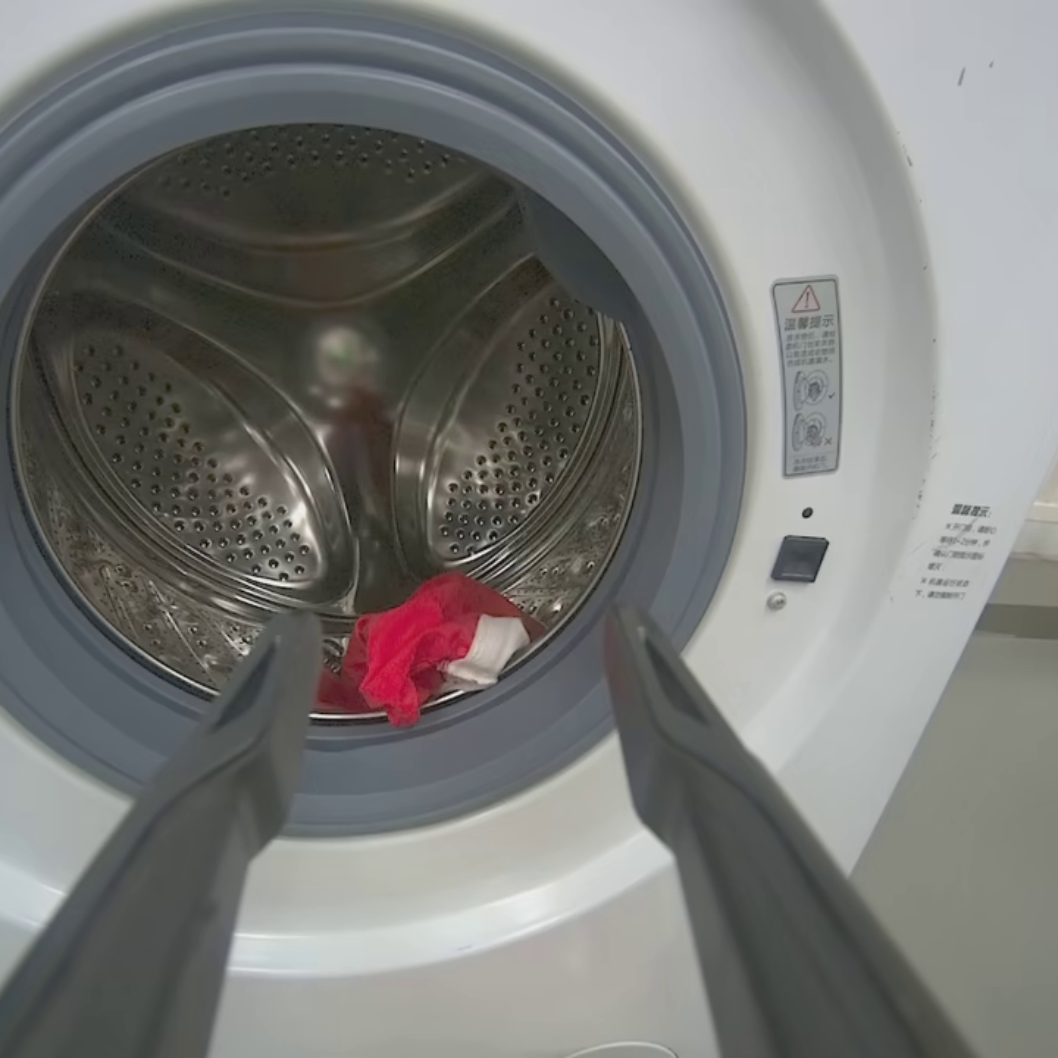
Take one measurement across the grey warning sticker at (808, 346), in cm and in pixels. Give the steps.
True size ≈ 8.2 cm
Endpoints: (804, 279), (817, 473)
Size in pixels = √((817 − 804)² + (473 − 279)²) = 194 px
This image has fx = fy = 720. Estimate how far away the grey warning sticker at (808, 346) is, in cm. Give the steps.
Depth = focal length × true size / size in pixels = 720 × 8.2 / 194 = 30.4 cm
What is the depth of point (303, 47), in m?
0.221
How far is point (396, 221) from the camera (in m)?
0.568
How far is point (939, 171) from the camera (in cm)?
24.8
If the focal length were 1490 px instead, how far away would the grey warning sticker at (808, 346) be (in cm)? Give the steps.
Depth = focal length × true size / size in pixels = 1490 × 8.2 / 194 = 63.0 cm
